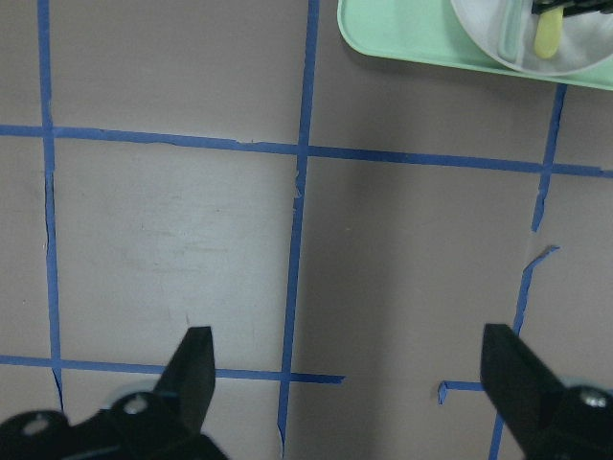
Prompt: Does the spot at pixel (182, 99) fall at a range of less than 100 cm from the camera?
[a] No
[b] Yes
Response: [b]

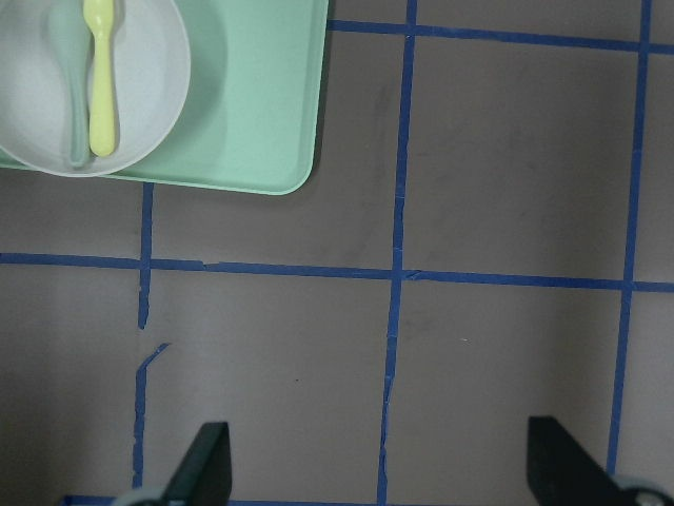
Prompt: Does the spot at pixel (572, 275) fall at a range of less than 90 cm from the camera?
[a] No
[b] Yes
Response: [b]

